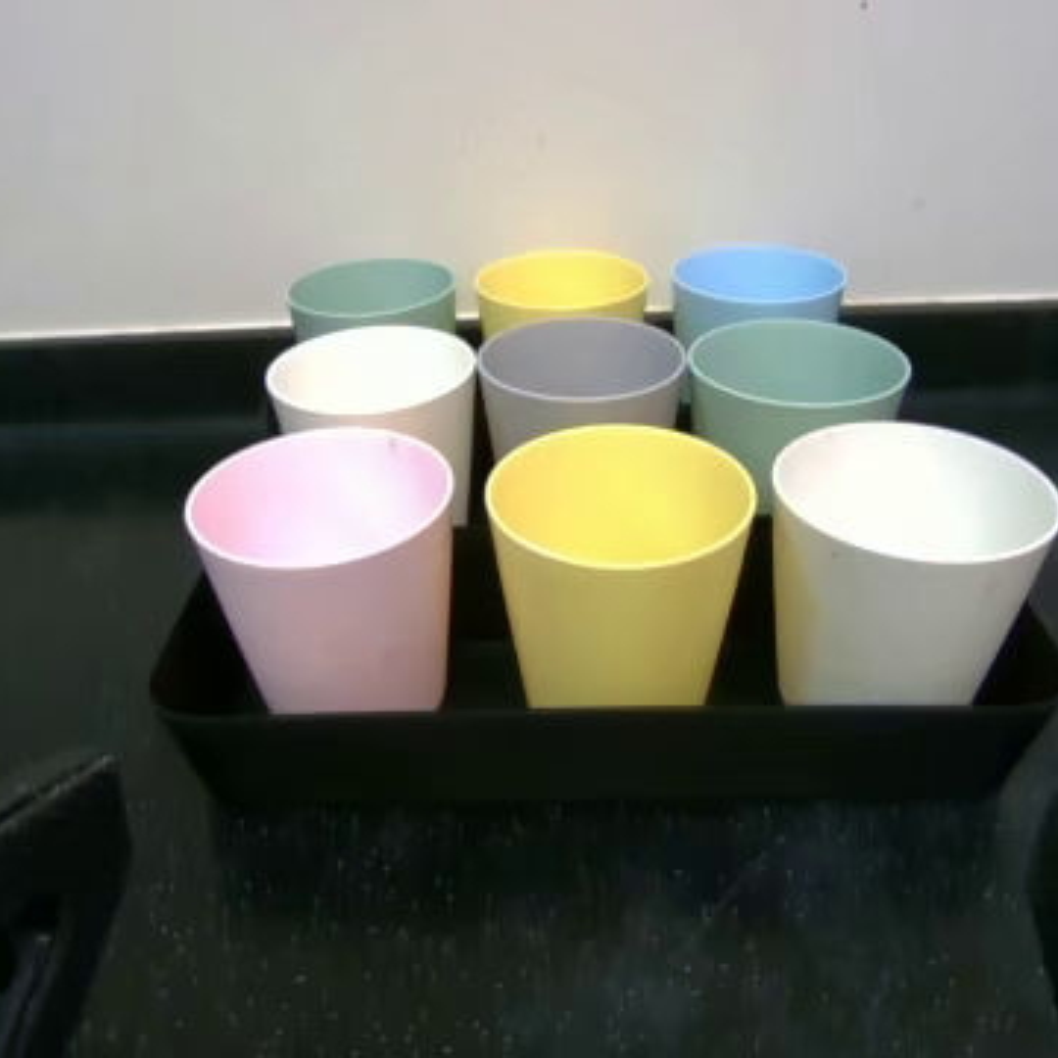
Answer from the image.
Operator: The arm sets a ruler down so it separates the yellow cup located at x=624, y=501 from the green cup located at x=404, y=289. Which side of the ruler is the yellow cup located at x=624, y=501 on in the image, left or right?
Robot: right
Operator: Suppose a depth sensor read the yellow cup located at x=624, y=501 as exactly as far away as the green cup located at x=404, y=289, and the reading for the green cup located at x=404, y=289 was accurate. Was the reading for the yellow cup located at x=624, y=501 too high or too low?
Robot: too high
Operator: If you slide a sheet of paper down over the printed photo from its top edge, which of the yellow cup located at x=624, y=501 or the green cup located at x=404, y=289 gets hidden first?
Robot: the green cup
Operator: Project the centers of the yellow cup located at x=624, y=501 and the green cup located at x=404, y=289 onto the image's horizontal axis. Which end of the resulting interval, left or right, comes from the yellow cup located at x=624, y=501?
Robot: right
